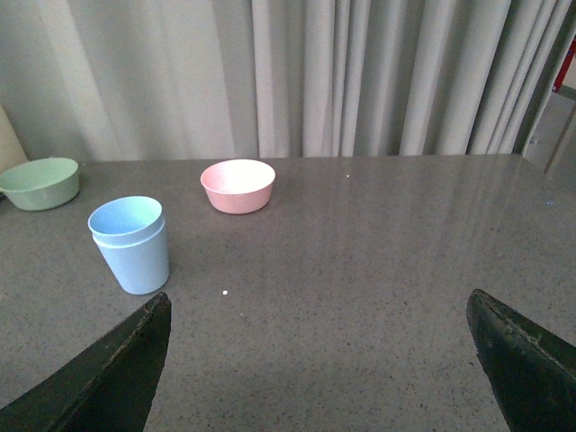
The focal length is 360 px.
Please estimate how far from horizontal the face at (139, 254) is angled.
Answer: 83°.
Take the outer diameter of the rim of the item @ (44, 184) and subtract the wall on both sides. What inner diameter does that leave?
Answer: 11 cm.
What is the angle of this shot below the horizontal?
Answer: 33°.
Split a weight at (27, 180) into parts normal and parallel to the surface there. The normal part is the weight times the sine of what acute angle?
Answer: 51°.
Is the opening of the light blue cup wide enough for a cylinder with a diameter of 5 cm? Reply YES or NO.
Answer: YES.
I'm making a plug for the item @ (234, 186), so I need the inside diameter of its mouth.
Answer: 12 cm.
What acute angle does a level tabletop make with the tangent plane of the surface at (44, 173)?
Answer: 36°.
